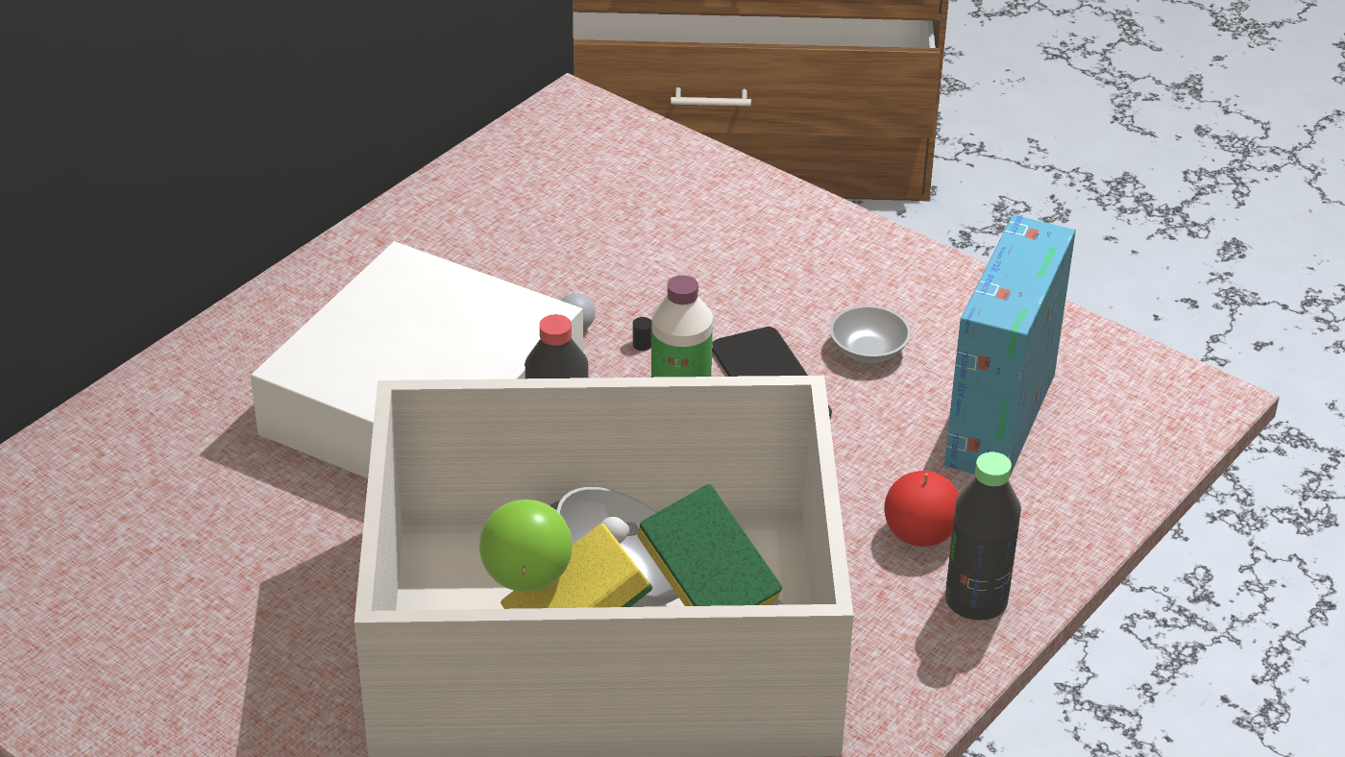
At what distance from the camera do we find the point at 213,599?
2.196 metres

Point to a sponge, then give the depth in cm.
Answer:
(707,553), 208.7 cm

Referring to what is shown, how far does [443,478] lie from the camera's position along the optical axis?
2232 mm

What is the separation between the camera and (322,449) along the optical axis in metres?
2.330

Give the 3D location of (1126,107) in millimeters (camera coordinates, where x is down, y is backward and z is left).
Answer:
(-455, -4070, -760)

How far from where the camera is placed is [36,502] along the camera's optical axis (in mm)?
2291

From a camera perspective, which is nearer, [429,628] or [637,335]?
[429,628]

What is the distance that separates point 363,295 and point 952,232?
1576 millimetres

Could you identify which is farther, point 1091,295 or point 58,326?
point 1091,295

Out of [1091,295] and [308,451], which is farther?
[1091,295]

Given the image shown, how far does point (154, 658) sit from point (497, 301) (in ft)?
1.663

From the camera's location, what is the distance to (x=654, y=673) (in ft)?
6.529

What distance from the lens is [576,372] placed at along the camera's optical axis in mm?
2268

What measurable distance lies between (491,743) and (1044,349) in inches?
26.72

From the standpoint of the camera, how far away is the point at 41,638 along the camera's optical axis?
2.157 m

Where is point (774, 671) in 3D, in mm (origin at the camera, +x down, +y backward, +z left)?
(240, -1992, -84)

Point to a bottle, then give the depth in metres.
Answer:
(984, 541), 2.124 metres

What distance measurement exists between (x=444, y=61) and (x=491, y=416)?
0.622 m

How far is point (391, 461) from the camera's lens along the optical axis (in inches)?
84.81
